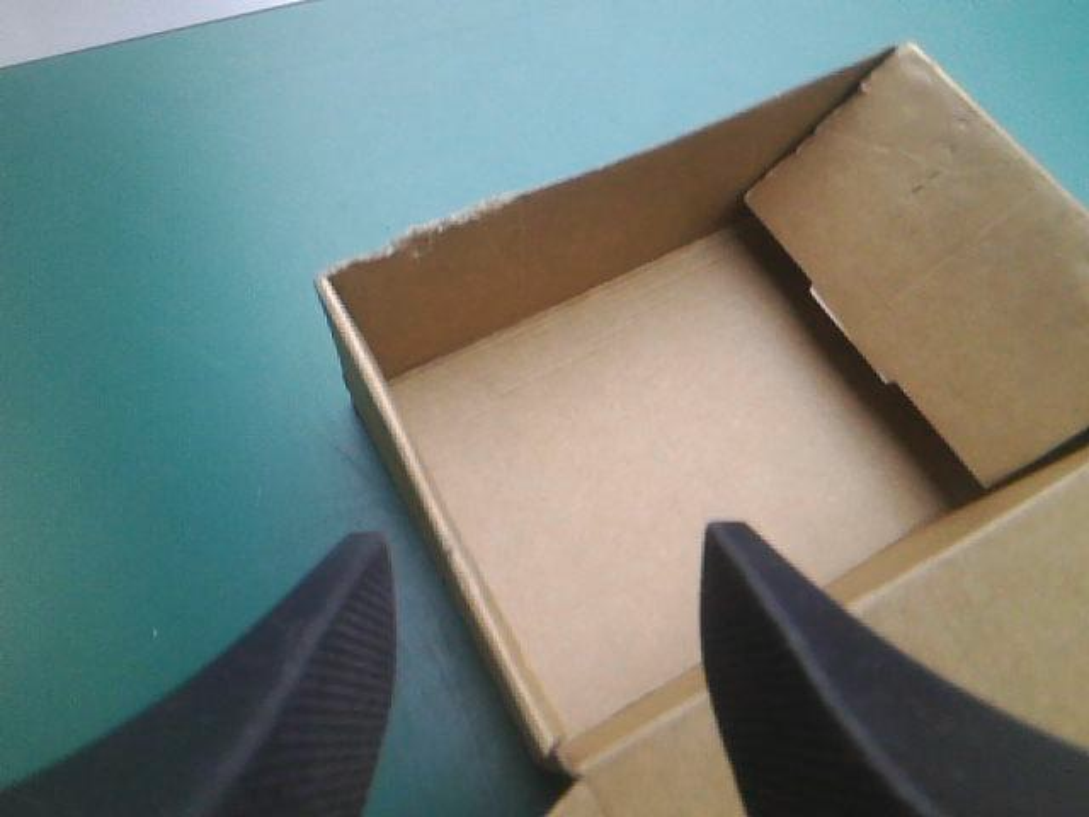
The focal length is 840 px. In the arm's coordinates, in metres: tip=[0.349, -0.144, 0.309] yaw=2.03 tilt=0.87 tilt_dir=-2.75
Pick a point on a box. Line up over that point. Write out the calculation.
Box: at (655, 344)
Going straight down, the gripper lands at: (499, 748)
Error right in the image ~ 0.077 m
Error up in the image ~ 0.181 m
Image right, in the arm's axes = (cos(yaw), sin(yaw)) = (cos(2.03), sin(2.03)) = (-0.443, 0.896)
Image up, in the arm's axes = (-sin(yaw), cos(yaw)) = (-0.896, -0.443)
Move = error right * image right + error up * image up = 0.077 * (-0.443, 0.896) + 0.181 * (-0.896, -0.443) = (-0.196, -0.011) m
New position = tip + move = (0.349, -0.144) + (-0.196, -0.011) = (0.153, -0.155) m
Length of the move = sqrt((-0.196)**2 + (-0.011)**2) = 0.196 m
Lined up already (within 0.02 m)? 0.196 >= 0.02, so no
